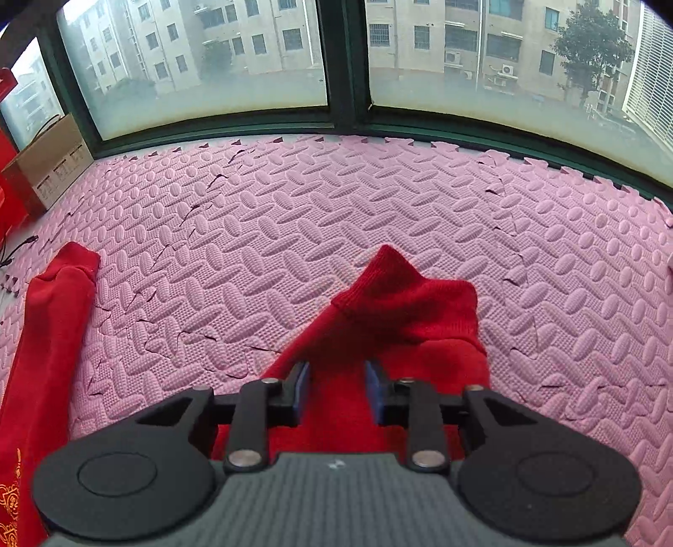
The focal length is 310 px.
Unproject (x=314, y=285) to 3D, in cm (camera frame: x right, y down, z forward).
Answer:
(-1.4, -0.4, 21.4)

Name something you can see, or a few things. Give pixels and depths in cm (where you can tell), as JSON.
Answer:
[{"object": "cardboard box", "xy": [49, 168]}, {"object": "pink foam mat", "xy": [378, 202], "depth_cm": 26.3}, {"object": "window", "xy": [345, 64]}, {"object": "cuff", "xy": [403, 290], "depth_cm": 16.8}]

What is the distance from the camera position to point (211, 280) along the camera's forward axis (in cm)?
22.7

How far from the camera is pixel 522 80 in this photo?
0.27 metres

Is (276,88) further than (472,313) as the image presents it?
Yes

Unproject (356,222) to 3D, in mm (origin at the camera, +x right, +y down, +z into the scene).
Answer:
(16, -56, 250)

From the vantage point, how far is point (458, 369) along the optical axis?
12.7cm

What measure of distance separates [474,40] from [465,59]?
32 millimetres

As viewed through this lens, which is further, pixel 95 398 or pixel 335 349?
pixel 95 398

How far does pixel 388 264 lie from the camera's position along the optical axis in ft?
0.56

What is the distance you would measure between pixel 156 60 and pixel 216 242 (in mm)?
416

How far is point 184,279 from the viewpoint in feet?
0.77

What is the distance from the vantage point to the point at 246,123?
401 mm

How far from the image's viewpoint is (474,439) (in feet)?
0.22

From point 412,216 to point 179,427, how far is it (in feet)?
0.76

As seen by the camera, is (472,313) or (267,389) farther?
(472,313)

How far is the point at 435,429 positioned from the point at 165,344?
0.20 metres

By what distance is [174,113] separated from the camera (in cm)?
44.5
